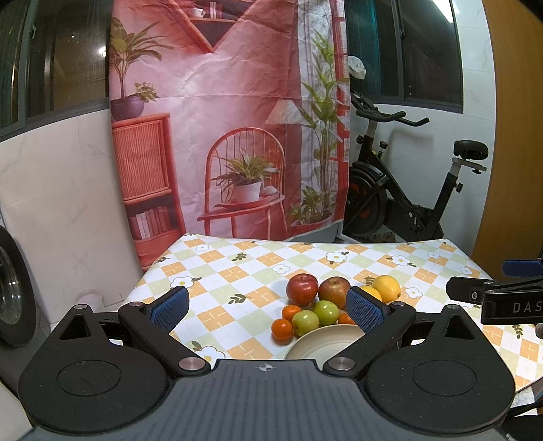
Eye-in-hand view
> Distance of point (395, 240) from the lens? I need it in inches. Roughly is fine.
61
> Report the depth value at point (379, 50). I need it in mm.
1486
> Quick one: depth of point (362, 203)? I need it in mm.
1549
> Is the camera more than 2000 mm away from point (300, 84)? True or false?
false
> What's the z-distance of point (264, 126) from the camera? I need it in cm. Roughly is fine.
107
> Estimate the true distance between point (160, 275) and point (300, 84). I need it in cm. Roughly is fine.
106
